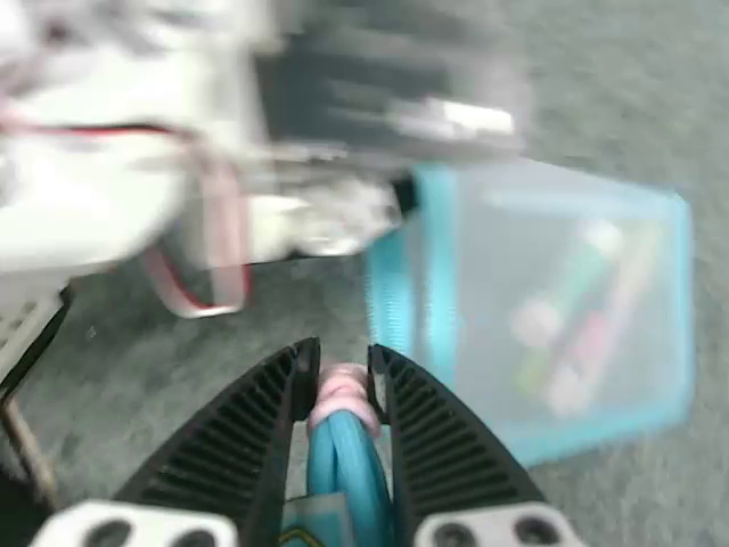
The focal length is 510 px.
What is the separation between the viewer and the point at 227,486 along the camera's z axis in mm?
84

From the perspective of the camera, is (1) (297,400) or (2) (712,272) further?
(2) (712,272)

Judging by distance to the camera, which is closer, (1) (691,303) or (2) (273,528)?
(2) (273,528)

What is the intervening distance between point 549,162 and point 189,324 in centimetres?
23.3

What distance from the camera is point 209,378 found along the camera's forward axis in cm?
26.6

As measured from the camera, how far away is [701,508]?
12.53 inches

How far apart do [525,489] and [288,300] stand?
0.205 m

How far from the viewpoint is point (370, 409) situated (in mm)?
118

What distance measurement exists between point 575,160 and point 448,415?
0.884 ft

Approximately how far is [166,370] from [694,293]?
1.069 ft

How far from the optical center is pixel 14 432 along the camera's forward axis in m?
0.249

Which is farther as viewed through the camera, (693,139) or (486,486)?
(693,139)

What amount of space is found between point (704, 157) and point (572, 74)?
0.124 m

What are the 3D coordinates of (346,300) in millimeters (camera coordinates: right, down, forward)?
(-16, 14, 281)

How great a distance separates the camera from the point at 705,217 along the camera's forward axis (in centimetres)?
36.0

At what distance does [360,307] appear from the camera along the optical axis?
11.11 inches

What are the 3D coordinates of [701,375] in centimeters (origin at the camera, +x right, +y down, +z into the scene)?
(20.7, 6.4, 32.7)

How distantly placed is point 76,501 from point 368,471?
22.1 centimetres

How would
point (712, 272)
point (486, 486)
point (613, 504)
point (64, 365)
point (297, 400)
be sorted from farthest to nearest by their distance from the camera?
point (712, 272) → point (613, 504) → point (64, 365) → point (297, 400) → point (486, 486)

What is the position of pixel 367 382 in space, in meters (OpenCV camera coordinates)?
(-0.002, 0.027, 0.128)

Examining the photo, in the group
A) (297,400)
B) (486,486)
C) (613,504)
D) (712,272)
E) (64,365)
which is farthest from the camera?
(712,272)

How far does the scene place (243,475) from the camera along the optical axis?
3.43 inches

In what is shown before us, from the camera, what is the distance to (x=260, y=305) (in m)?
0.272
